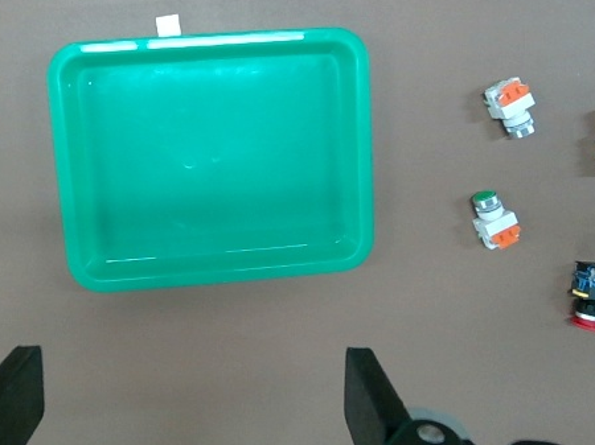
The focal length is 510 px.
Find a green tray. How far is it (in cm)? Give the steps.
Pixel: (213, 152)
Edge pixels: (57, 169), (370, 147)
Size in the image = sqrt((370 - 57)^2 + (169 - 147)^2) = 314 px
Actual size: about 32.9 cm
Distance = focal length * actual size / size in the image = 510 * 32.9 / 314 = 53.4 cm
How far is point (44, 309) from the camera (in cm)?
57.5
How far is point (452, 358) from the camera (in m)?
0.621
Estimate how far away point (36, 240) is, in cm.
56.4
